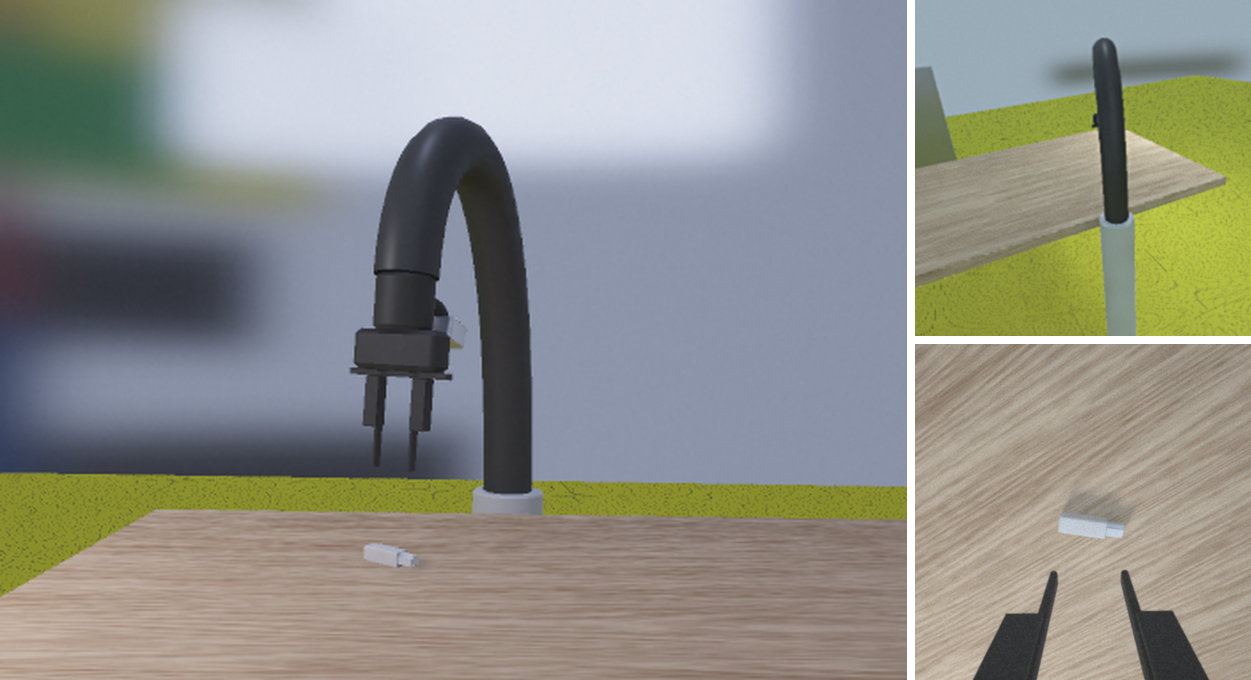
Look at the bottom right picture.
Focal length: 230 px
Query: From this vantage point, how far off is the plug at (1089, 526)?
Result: Around 198 mm.
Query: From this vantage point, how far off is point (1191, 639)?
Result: Around 246 mm.
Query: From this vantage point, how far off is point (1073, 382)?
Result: Around 179 mm.
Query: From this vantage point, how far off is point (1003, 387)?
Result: Around 182 mm.
